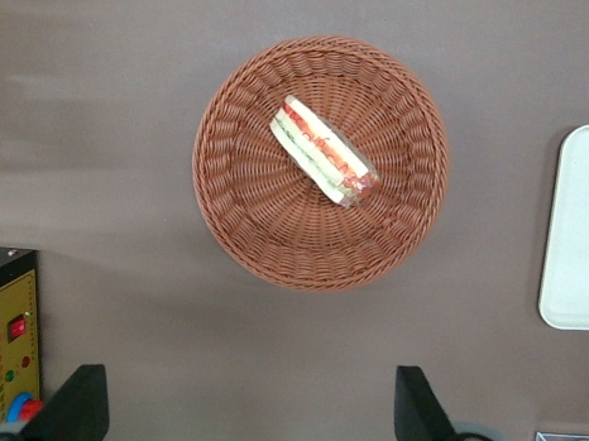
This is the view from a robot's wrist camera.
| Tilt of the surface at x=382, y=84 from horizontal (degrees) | 62 degrees |
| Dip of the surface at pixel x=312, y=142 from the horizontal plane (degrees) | 41 degrees |
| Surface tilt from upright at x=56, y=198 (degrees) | 90 degrees |
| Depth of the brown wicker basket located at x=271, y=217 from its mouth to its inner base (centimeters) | 4.8 cm |
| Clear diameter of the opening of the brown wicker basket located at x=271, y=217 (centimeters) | 27.5 cm |
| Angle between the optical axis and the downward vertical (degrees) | 11 degrees |
